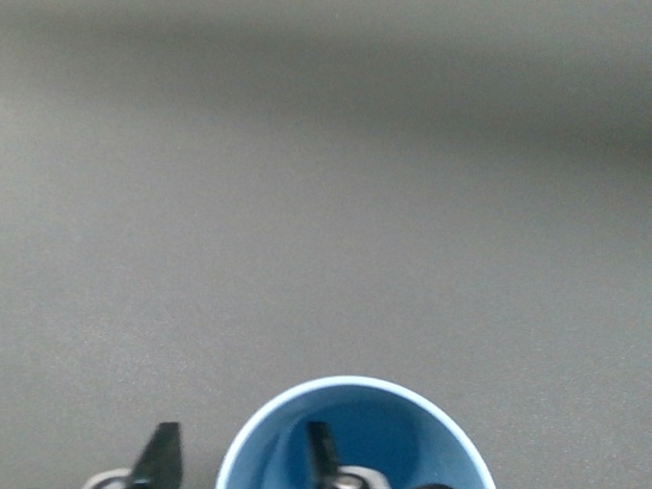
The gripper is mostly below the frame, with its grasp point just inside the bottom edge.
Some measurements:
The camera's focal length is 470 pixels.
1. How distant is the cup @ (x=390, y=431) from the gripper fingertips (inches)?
2.4 inches
